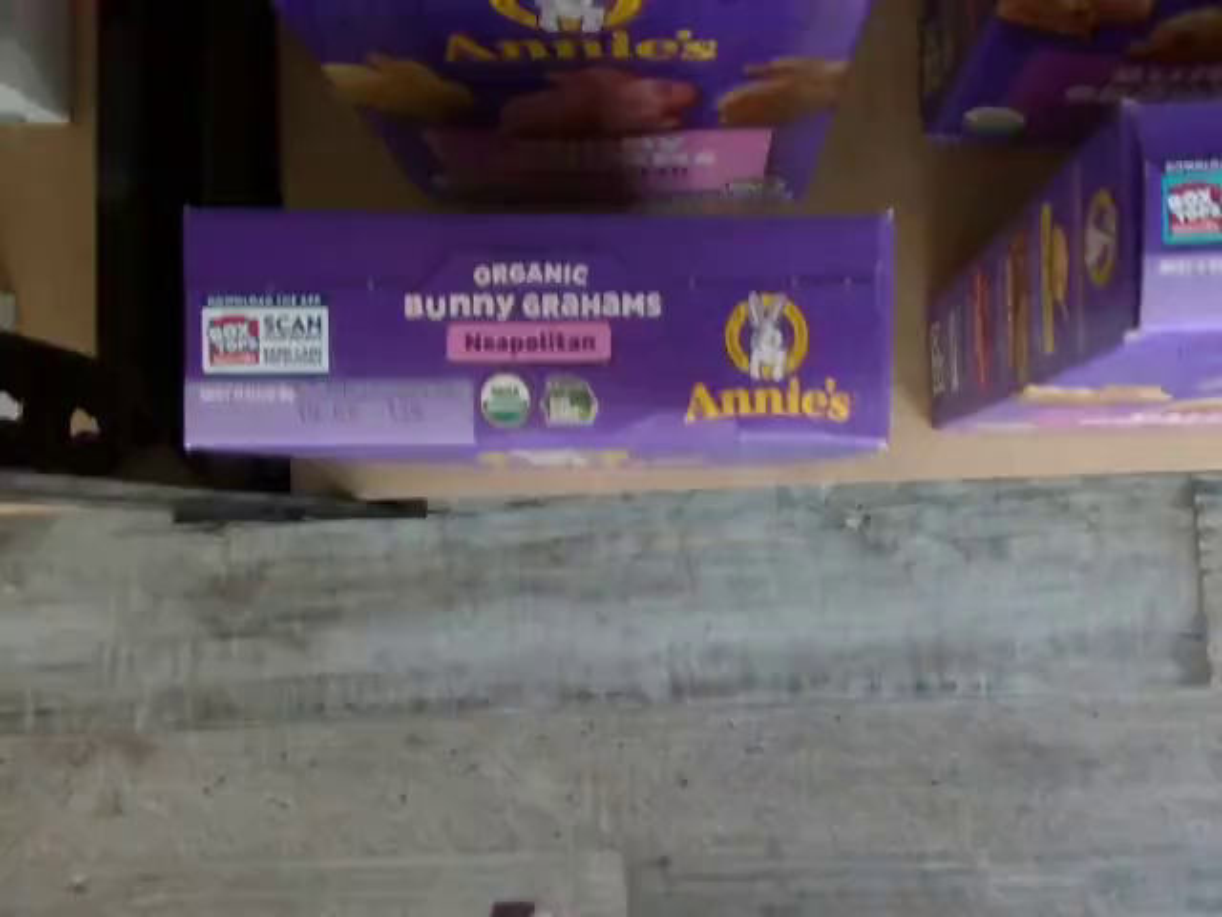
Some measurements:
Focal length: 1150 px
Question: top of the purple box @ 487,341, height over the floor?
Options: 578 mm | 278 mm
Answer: 278 mm

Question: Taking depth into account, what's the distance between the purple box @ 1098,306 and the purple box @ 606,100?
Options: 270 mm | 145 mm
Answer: 145 mm

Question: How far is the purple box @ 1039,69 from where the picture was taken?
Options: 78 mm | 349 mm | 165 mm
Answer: 349 mm

